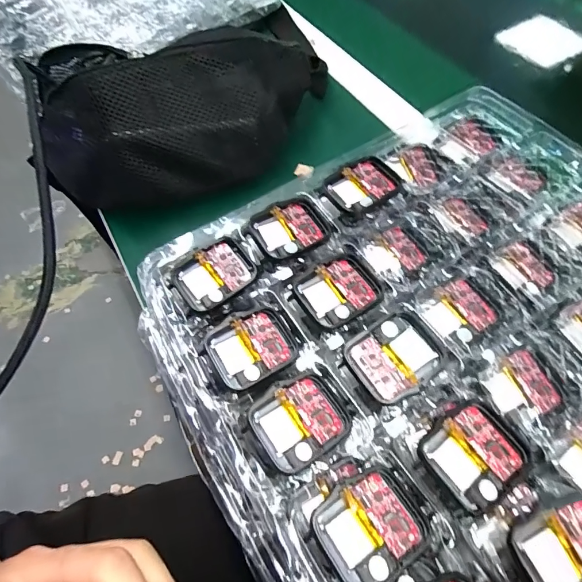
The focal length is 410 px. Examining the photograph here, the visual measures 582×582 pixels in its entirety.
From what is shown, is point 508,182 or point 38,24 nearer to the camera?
point 508,182

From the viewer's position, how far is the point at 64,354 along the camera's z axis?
110.1 centimetres

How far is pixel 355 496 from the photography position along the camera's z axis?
17.7 cm

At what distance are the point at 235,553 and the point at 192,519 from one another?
0.214 feet

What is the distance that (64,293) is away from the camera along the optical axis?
1159 millimetres

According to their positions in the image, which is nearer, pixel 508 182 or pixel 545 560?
pixel 545 560

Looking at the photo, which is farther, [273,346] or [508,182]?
[508,182]

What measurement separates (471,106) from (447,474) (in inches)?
10.49

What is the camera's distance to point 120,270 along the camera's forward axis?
119.1 cm

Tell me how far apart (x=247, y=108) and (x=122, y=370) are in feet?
2.97

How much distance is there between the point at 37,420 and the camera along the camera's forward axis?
104.4 centimetres

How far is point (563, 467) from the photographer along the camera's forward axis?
0.19 m

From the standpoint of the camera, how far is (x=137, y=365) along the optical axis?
1.07m

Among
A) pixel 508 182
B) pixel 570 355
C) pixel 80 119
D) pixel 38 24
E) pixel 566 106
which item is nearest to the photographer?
pixel 570 355

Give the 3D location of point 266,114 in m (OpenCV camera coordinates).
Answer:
(-0.022, -0.160, 0.366)

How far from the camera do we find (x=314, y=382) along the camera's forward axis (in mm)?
204

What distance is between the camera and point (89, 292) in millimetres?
1164

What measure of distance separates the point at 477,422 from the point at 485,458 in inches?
0.60

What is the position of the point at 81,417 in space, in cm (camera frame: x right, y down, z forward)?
(-53.7, 32.6, 103.7)

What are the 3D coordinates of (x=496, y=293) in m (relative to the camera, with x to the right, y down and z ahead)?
(0.116, 0.001, 0.231)

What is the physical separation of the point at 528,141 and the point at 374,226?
138 mm

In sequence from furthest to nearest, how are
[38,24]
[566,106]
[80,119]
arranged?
[566,106]
[38,24]
[80,119]

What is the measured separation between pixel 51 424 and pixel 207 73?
3.368ft
